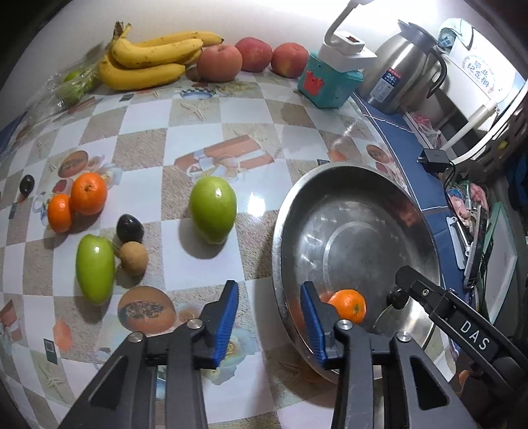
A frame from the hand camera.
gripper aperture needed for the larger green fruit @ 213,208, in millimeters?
37mm.
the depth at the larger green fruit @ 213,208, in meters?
0.143m.
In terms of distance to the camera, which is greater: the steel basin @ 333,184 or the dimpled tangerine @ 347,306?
The steel basin.
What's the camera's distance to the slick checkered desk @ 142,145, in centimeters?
18.1cm.
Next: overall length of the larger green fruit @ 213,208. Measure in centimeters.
5.4cm.
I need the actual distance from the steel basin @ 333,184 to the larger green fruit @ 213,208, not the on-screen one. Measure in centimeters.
13.0cm.
